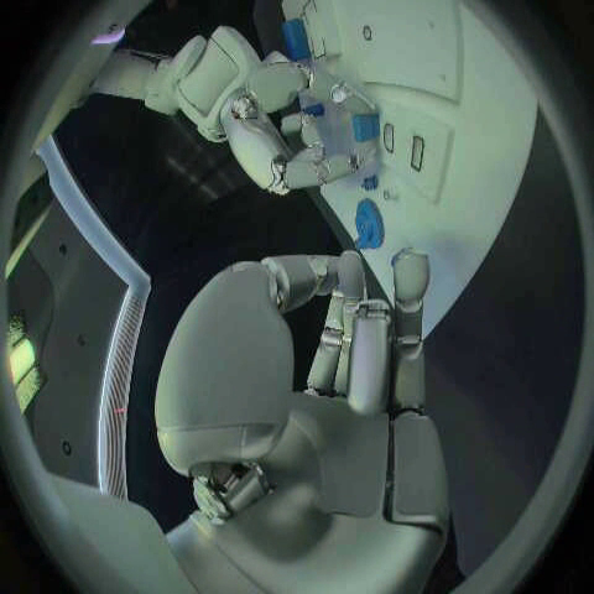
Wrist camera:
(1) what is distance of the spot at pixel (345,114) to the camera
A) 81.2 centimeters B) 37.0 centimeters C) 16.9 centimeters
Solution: C)
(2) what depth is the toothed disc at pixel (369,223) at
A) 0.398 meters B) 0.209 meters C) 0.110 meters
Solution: B)
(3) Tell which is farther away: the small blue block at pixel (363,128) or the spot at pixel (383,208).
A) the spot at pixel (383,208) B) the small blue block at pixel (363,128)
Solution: A)
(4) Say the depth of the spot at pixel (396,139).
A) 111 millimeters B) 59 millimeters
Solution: A)
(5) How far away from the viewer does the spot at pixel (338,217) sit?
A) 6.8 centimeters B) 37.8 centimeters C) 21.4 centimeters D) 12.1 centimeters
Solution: B)
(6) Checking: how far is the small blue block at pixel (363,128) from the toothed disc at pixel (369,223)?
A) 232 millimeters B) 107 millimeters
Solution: B)
